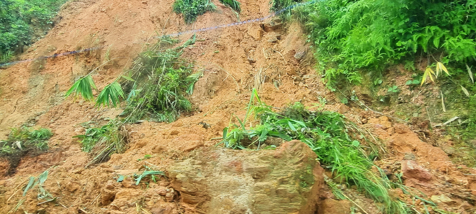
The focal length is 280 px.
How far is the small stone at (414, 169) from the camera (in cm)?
256.8
